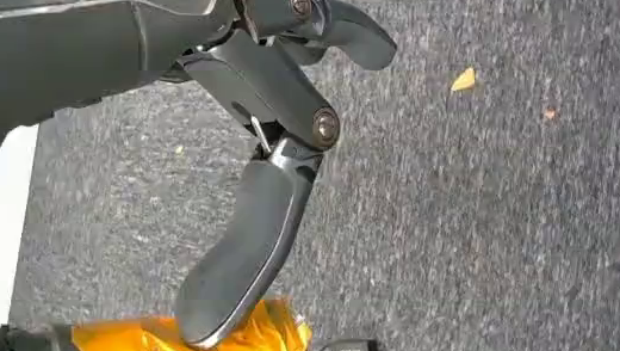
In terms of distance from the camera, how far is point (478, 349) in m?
0.613

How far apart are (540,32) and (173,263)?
71.1 centimetres

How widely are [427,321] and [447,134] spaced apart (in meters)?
0.245

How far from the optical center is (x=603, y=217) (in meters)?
0.555

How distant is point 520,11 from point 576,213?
25.7 centimetres

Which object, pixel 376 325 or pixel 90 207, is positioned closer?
pixel 376 325

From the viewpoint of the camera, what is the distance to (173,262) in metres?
0.948

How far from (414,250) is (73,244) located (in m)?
0.824

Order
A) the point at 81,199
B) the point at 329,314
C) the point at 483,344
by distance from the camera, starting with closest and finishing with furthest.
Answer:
the point at 483,344, the point at 329,314, the point at 81,199

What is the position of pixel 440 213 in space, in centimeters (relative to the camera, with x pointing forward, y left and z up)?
(66.3, -17.0, -4.9)

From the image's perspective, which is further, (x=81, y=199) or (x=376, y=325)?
(x=81, y=199)

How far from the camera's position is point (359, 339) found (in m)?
0.705

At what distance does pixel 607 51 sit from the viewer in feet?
1.886

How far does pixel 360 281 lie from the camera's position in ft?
2.352

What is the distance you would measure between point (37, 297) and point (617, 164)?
1223 mm

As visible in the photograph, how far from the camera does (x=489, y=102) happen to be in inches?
25.34

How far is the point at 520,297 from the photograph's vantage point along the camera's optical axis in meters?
0.594

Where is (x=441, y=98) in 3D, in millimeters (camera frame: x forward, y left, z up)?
(681, -175, 102)

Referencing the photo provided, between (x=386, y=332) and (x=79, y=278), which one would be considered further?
(x=79, y=278)

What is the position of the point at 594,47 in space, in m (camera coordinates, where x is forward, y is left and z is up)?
(0.583, -0.326, 0.147)

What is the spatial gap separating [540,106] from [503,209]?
5.11 inches

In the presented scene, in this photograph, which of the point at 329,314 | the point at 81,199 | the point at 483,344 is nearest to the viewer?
the point at 483,344

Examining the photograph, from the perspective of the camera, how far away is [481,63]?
65.7cm
